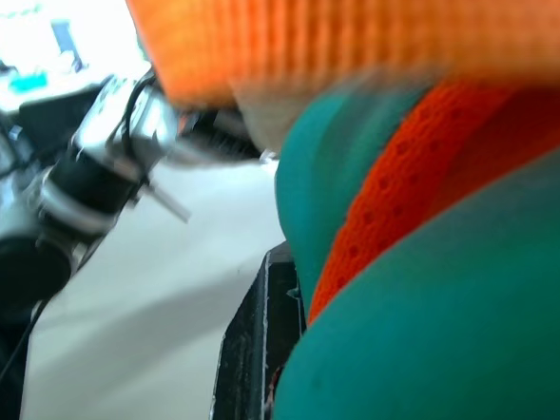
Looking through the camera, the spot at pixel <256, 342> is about 61 millimetres away.
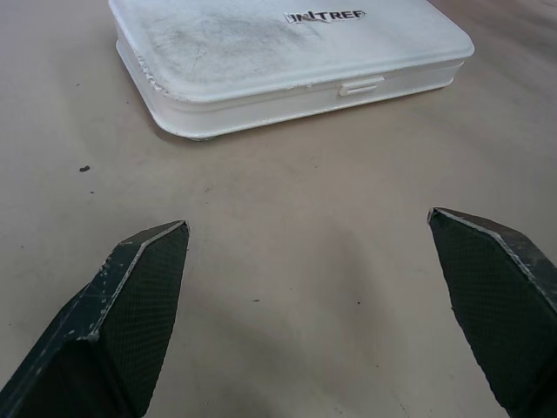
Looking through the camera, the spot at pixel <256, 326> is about 110 millimetres away.
